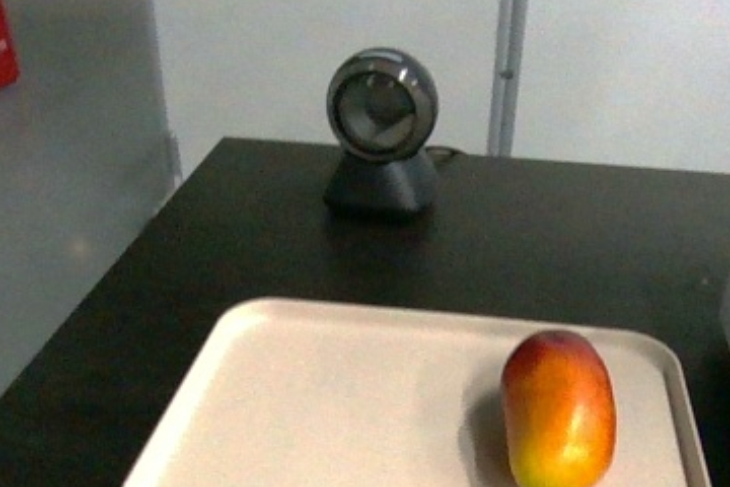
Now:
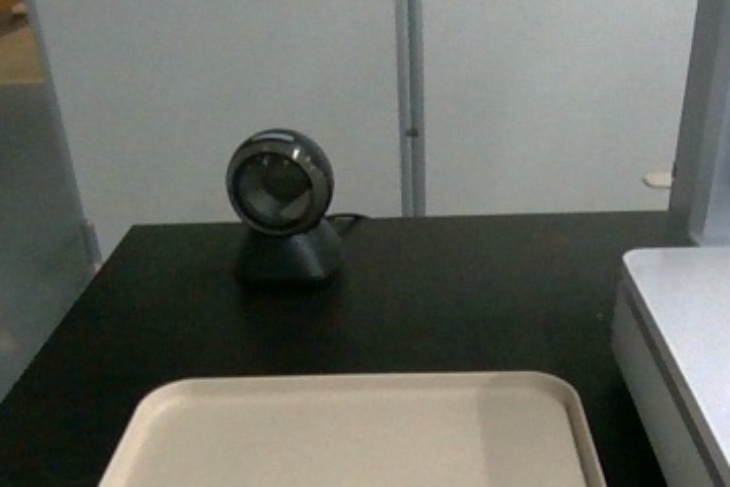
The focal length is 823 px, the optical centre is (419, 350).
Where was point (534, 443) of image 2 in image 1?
[628, 406]
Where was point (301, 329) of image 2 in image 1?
[389, 261]
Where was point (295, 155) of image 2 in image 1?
[401, 77]
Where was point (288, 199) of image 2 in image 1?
[389, 124]
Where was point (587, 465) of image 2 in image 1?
[684, 437]
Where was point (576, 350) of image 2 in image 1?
[679, 314]
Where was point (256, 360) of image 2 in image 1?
[341, 287]
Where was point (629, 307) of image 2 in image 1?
out of view
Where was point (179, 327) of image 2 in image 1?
[265, 245]
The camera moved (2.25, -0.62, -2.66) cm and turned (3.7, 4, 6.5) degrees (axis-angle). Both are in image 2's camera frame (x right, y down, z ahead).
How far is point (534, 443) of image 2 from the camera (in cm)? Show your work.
In image 1: (628, 406)
Lens distortion: small
Without the rotation = (628, 406) rotated by (-3.7, -4, -6.5) degrees = (577, 438)
Disparity in x = 577 - 534 = 43 px
Pixels from centre = 577 - 419 = 158 px
Depth = (focal length * move right - pixels from centre * move ahead) / disparity = (823 * 2.25 - 158 * (-2.66)) / 43 = (1851.75 - (-420.28)) / 43 = 2272.03 / 43 = 52.8 cm
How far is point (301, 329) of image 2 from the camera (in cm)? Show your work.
In image 1: (389, 261)
Lens distortion: small
Without the rotation = (389, 261) rotated by (-3.7, -4, -6.5) degrees = (325, 321)
Disparity in x = 325 - 301 = 24 px
Pixels from centre = 325 - 419 = -94 px
Depth = (focal length * move right - pixels from centre * move ahead) / disparity = (823 * 2.25 - (-94) * (-2.66)) / 24 = (1851.75 - 250.04) / 24 = 1601.71 / 24 = 66.7 cm
